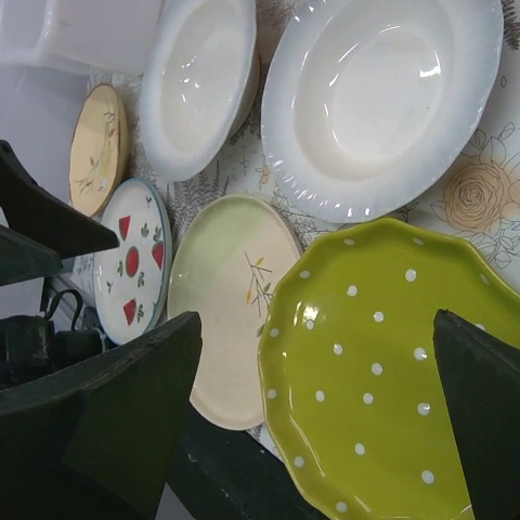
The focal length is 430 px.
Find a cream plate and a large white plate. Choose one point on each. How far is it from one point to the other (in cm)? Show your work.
Cream plate: at (237, 248), depth ≈ 39.1 cm
Large white plate: at (379, 83), depth ≈ 29.0 cm
Offset in the image plane ≈ 15.9 cm
Depth offset = 39.1 − 29.0 = 10.1 cm
Distance = √(offset in the image plane² + depth offset²) = √(15.9² + 10.1²) = 18.8 cm
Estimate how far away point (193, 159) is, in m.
0.397
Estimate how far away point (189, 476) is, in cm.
43.7
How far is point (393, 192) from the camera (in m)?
0.249
